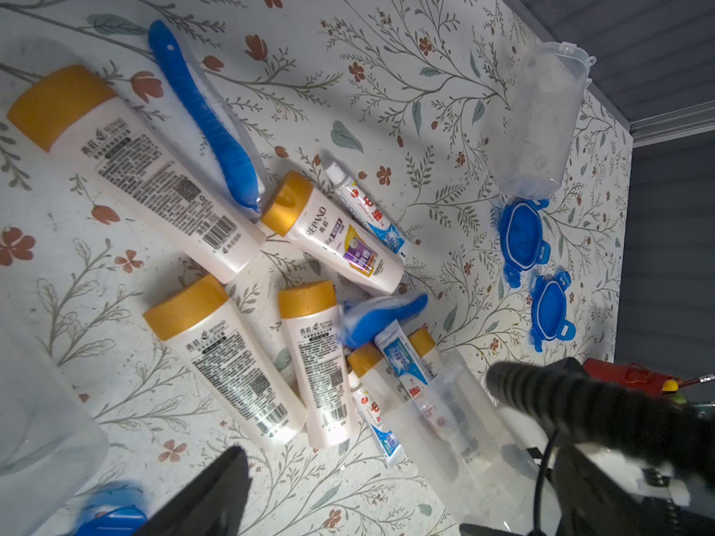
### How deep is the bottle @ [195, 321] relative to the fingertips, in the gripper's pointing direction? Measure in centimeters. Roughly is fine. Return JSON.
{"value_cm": 10}

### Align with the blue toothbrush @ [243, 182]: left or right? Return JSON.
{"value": "left"}

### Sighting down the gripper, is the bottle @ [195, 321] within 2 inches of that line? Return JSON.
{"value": false}

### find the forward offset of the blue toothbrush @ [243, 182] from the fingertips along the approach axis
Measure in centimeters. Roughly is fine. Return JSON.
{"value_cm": 15}

